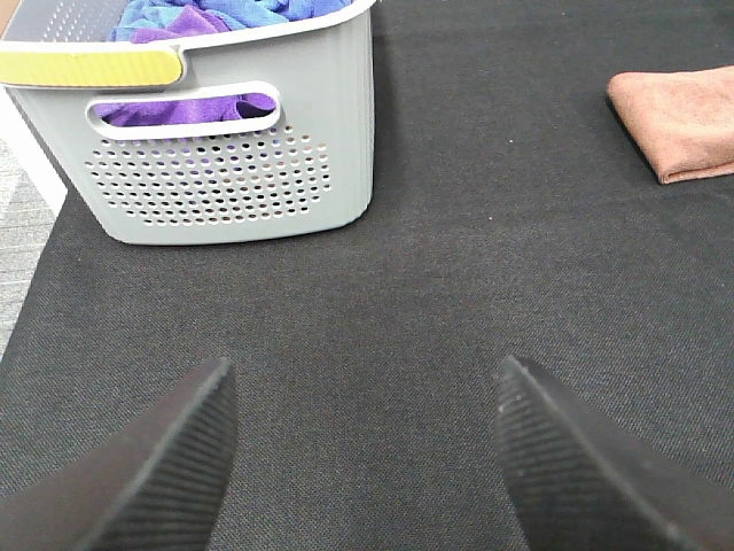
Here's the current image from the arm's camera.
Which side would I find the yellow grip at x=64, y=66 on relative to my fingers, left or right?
Left
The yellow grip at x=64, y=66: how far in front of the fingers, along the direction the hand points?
Roughly 9.7 inches
